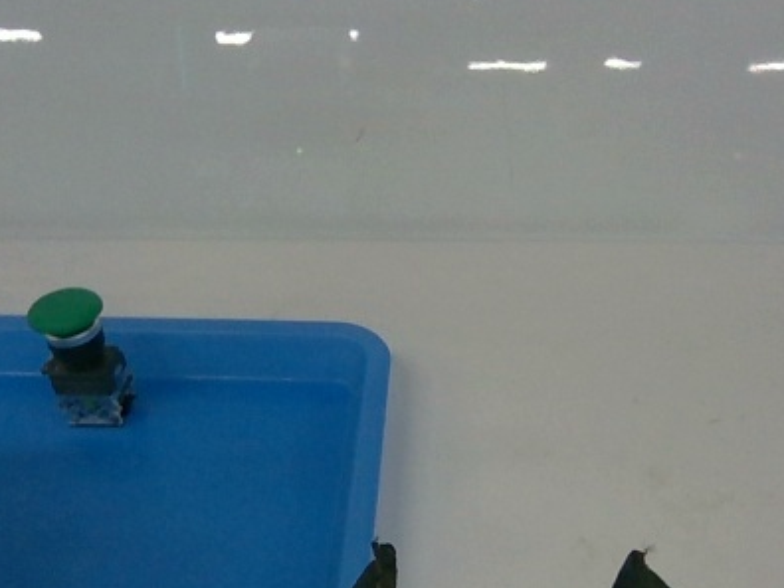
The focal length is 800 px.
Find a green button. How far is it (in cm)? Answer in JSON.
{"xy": [66, 311], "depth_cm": 41.1}
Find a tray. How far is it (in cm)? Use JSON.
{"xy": [145, 573], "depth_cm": 38.2}
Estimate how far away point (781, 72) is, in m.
0.592
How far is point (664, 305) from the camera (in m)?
0.562
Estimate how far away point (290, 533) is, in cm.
40.0
